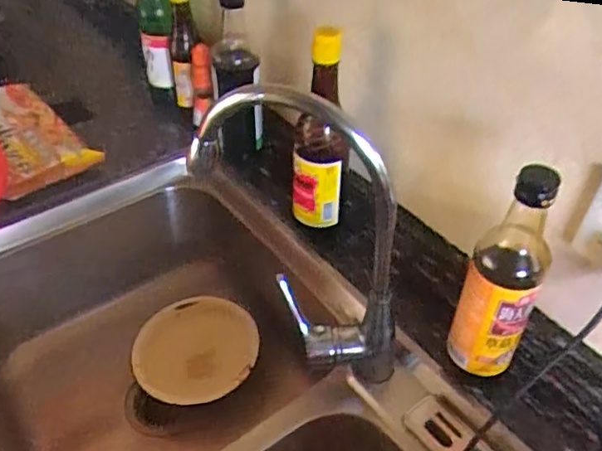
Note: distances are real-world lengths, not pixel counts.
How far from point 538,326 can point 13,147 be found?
67.1cm

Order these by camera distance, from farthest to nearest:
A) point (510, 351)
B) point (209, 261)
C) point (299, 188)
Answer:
1. point (209, 261)
2. point (299, 188)
3. point (510, 351)

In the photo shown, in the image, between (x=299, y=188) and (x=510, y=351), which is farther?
(x=299, y=188)

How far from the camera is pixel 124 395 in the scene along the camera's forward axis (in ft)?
2.66

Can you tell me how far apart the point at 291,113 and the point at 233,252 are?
0.737 ft

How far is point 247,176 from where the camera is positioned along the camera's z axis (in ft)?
2.97

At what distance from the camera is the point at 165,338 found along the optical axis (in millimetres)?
823

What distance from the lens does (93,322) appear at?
0.91 m

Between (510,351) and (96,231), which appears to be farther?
(96,231)

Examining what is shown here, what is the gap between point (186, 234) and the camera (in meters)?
0.86

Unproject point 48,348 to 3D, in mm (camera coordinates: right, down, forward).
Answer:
(-360, 176, 847)

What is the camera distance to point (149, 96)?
41.41 inches

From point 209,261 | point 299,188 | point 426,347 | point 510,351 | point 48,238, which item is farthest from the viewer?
point 209,261

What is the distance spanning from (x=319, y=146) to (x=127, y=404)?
1.440 ft

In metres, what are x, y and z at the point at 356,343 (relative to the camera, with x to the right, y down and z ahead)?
(0.056, 0.119, 0.591)

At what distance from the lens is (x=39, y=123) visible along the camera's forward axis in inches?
32.74

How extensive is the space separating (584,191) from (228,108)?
0.30 meters

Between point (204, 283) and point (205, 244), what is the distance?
6.7 centimetres

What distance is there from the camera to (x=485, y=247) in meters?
0.51

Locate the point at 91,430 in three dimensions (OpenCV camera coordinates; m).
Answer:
(-0.277, 0.273, 0.787)

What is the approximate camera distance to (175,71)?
36.46 inches

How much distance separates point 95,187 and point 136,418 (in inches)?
12.50
